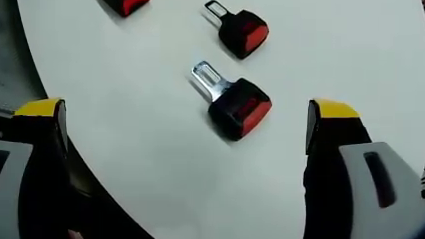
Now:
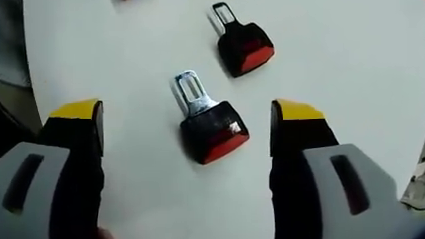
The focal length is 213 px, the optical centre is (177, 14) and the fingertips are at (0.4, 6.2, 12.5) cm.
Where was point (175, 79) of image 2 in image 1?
[192, 72]
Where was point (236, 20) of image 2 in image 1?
[228, 12]
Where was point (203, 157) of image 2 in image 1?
[236, 134]
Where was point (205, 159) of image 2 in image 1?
[238, 136]
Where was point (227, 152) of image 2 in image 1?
[256, 124]
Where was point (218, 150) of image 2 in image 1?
[247, 124]
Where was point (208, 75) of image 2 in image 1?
[218, 62]
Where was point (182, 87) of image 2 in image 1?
[199, 77]
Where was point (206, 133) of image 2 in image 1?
[233, 111]
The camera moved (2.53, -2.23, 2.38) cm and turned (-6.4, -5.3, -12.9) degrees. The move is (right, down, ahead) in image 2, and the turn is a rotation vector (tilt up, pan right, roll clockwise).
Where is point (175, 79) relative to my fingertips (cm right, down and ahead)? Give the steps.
In image 1: (192, 72)
Lens distortion: small
Without the rotation = (192, 72) rotated by (6.4, 5.3, 12.9) degrees = (201, 52)
Disparity in y = 52 − 79 = -27 px
Pixels from centre = 52 − 14 = 38 px
Depth = (focal length × move down − pixels from centre × move ahead) / disparity = (213 × (-2.23) − 38 × 2.38) / (-27) = (-474.99 − 90.44) / (-27) = -565.43 / (-27) = 20.9 cm
Right of the camera ≈ -0.2 cm
Down from the camera ≈ 6.6 cm
Offset = (right, down, depth) − fingertips = (-0.2, 6.6, 20.9) − (0.4, 6.2, 12.5) = (-0.6, 0.4, 8.4) cm
Between the fingers? no
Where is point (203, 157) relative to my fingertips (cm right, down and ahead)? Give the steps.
In image 1: (236, 134)
Lens distortion: too large to triangulate
Depth by eye ≈ 14.9 cm
Right of the camera ≈ 2.2 cm
Down from the camera ≈ 12.1 cm
Offset = (right, down, depth) − fingertips = (2.2, 12.1, 14.9) − (0.4, 6.2, 12.5) = (1.8, 5.9, 2.4) cm
Between the fingers? no
